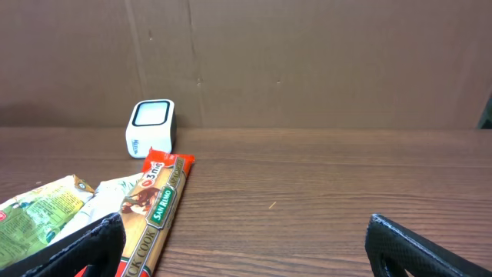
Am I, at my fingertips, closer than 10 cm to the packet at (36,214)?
No
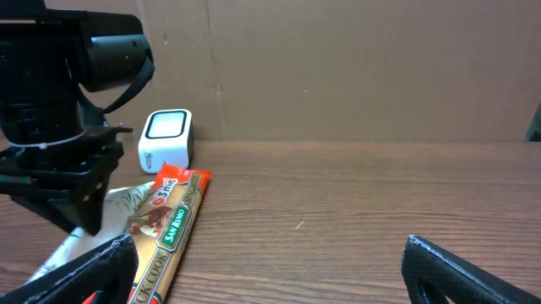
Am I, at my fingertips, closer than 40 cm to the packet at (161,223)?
Yes
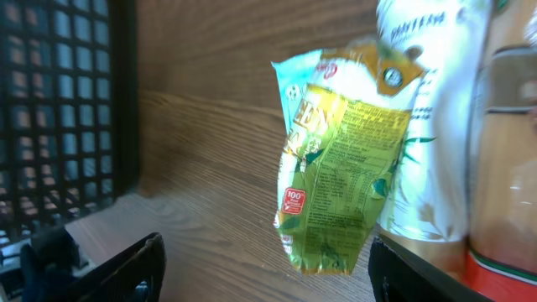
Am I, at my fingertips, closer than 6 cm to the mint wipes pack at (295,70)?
No
